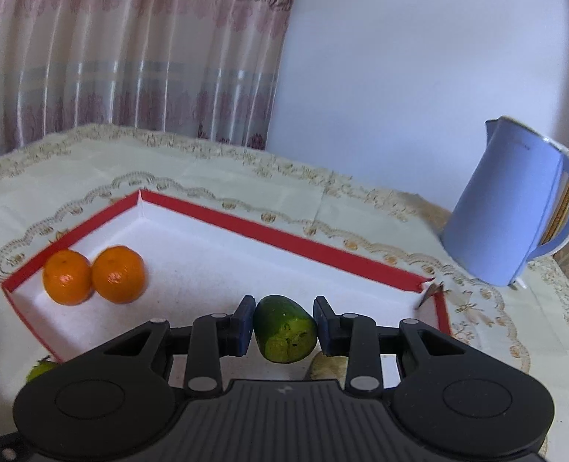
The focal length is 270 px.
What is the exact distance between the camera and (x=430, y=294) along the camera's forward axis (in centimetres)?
22.6

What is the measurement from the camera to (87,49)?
0.55m

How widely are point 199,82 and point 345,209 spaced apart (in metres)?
0.82

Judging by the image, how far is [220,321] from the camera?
0.300 feet

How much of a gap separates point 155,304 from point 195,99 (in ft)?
3.09

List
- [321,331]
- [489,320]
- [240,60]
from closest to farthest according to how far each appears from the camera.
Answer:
1. [321,331]
2. [489,320]
3. [240,60]

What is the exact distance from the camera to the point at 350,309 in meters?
0.23

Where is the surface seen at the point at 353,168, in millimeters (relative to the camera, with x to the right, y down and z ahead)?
(278, -252, 1074)

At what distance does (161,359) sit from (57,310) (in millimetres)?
164

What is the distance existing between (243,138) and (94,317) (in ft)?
3.91

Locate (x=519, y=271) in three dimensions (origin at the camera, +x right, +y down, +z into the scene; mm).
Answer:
(357, 59, 304)

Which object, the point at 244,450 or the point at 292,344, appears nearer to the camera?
the point at 244,450

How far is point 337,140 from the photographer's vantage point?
1.07 meters

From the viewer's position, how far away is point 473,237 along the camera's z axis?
32.7 cm

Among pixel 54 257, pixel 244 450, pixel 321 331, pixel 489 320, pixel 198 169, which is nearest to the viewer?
pixel 244 450

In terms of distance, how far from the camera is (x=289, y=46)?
103.3 centimetres

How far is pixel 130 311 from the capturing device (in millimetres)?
177

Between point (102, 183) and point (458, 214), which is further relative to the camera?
point (458, 214)

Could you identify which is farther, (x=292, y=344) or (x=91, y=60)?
(x=91, y=60)

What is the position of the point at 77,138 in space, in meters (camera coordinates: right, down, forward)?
(-0.467, -0.211, 0.469)

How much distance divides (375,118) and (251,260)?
910mm

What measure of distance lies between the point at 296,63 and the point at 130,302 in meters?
1.18

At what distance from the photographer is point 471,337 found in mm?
220
